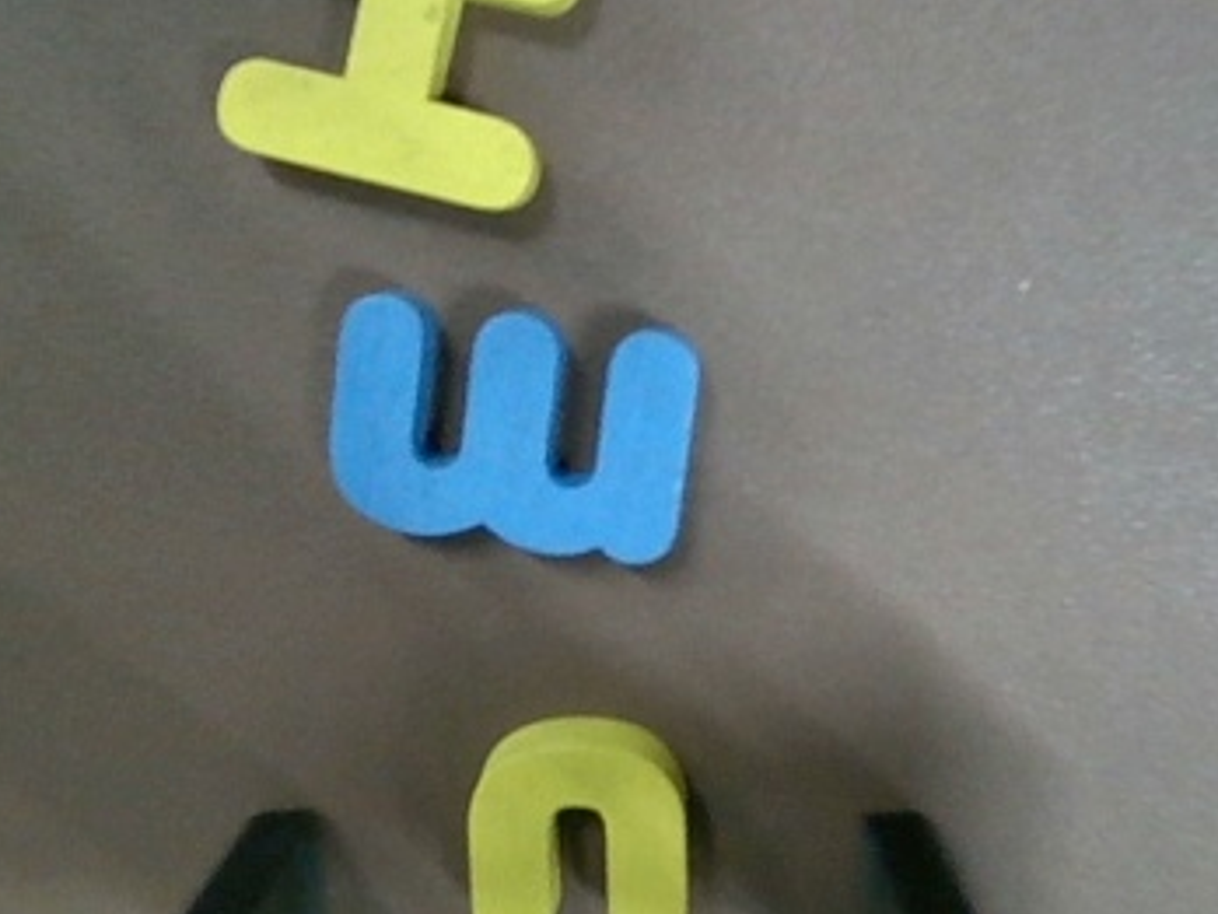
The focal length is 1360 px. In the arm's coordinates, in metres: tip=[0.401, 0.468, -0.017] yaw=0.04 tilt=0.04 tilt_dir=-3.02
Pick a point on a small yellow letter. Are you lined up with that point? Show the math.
Small yellow letter: at (579, 765)
Where the gripper would land: (590, 859)
Error right in the image ≈ 0.001 m
Error up in the image ≈ 0.020 m
Image right, in the arm's axes = (cos(yaw), sin(yaw)) = (cos(0.04), sin(0.04)) = (0.999, 0.040)
Image up, in the arm's axes = (-sin(yaw), cos(yaw)) = (-0.040, 0.999)
Move = error right × image right + error up × image up = 0.001 × (0.999, 0.040) + 0.020 × (-0.040, 0.999) = (0.000, 0.020) m
New position = tip + move = (0.401, 0.468) + (0.000, 0.020) = (0.401, 0.488) m
Distance to move = √(0.000² + 0.020²) = 0.02000 m
Lined up (within 0.02 m)? 0.02000 ≥ 0.02, so no
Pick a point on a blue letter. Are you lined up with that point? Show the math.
Blue letter: at (516, 432)
Where the gripper would land: (590, 859)
Error right in the image ≈ -0.005 m
Error up in the image ≈ 0.056 m
Image right, in the arm's axes = (cos(yaw), sin(yaw)) = (cos(0.04), sin(0.04)) = (0.999, 0.040)
Image up, in the arm's axes = (-sin(yaw), cos(yaw)) = (-0.040, 0.999)
Move = error right × image right + error up × image up = -0.005 × (0.999, 0.040) + 0.056 × (-0.040, 0.999) = (-0.007, 0.056) m
New position = tip + move = (0.401, 0.468) + (-0.007, 0.056) = (0.394, 0.524) m
Distance to move = √((-0.007)² + 0.056²) = 0.056 m
Lined up (within 0.02 m)? 0.056 ≥ 0.02, so no
